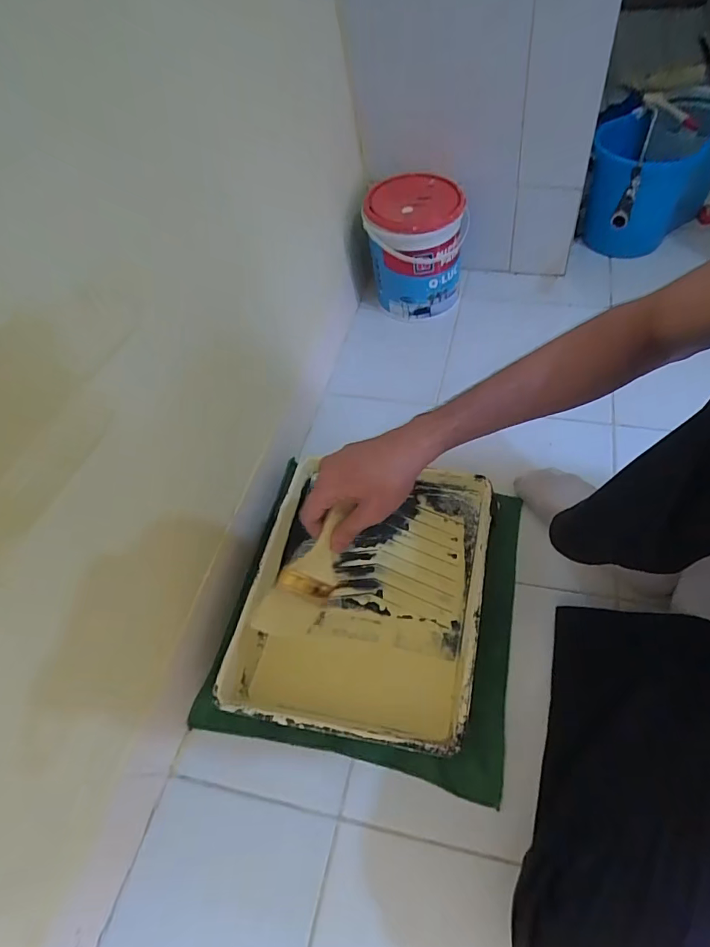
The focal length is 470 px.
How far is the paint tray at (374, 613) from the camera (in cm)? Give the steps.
Edge pixels: (430, 470), (381, 742)
Physical size ~ 36.4 cm
Size in the image = sqrt((430 - 381)**2 + (742 - 470)**2) = 276 px
Depth = focal length * physical size / size in the image = 470 * 36.4 / 276 = 62.0 cm
